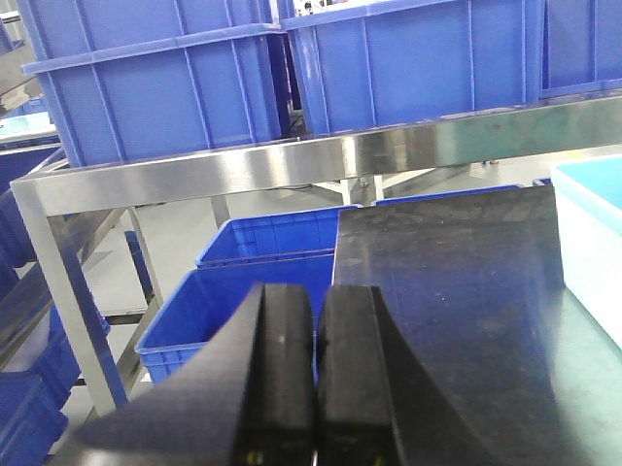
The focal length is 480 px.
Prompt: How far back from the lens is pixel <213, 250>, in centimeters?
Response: roughly 127.8 cm

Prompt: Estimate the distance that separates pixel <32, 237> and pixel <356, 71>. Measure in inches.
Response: roughly 20.8 in

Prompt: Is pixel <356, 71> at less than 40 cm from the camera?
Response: no

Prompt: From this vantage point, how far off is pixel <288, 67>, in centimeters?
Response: roughly 83.1 cm

